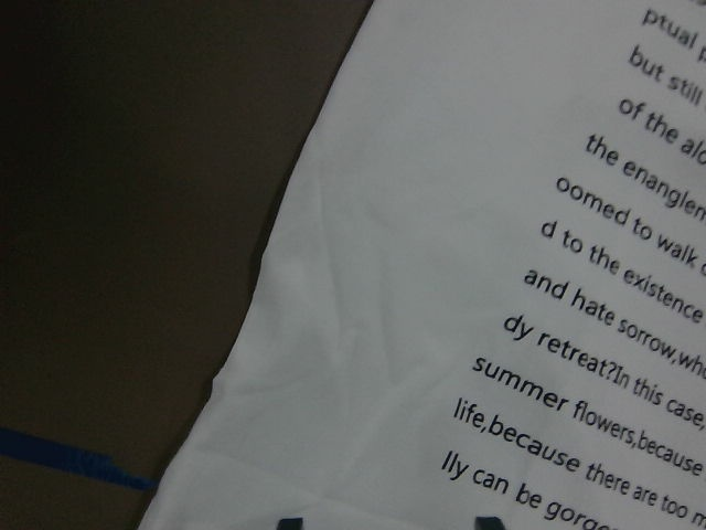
camera depth of the spot at 456,198 (m): 0.212
the spot at 226,98 range from camera (m): 0.192
true distance the spot at 17,296 to the spot at 78,445 (m): 0.059
dist the spot at 70,183 to the spot at 226,98 (m): 0.064
